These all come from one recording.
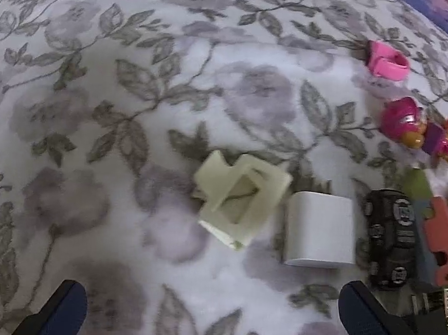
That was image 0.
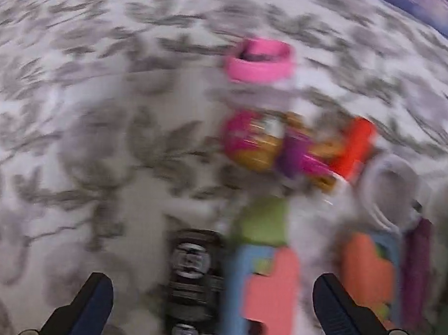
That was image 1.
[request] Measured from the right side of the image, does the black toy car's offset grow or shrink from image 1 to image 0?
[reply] shrink
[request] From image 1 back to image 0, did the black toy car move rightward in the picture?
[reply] yes
